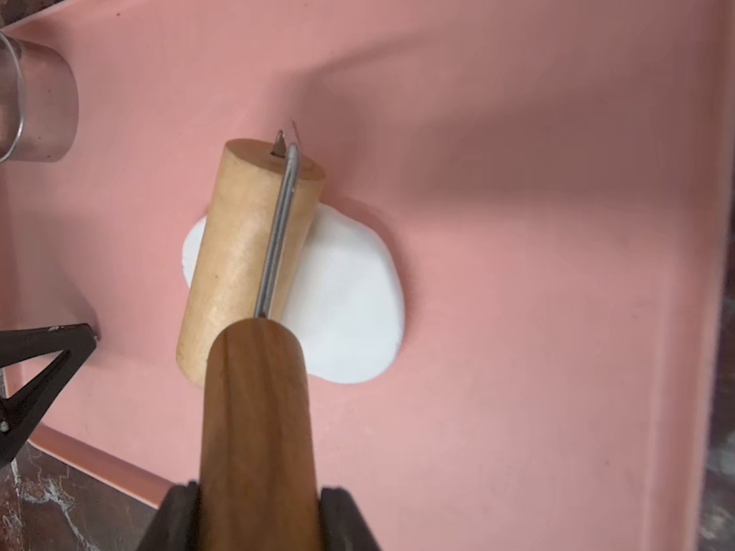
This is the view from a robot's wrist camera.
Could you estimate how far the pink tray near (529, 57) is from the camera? Approximately 0.157 m
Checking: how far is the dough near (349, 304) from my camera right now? Approximately 0.187 m
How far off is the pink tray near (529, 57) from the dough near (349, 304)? Approximately 0.101 m
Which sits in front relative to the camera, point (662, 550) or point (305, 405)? Point (305, 405)
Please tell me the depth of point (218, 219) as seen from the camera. Approximately 0.154 m
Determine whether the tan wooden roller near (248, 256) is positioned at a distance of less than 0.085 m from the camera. No
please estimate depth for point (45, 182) Approximately 0.248 m
